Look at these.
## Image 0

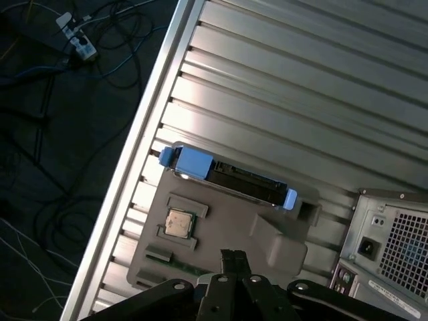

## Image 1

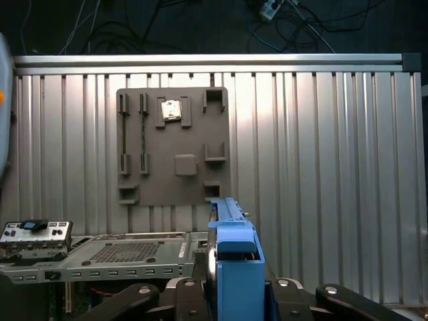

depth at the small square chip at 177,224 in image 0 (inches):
13.8
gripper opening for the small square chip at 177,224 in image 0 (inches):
1.4
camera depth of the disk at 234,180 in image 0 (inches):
8.6
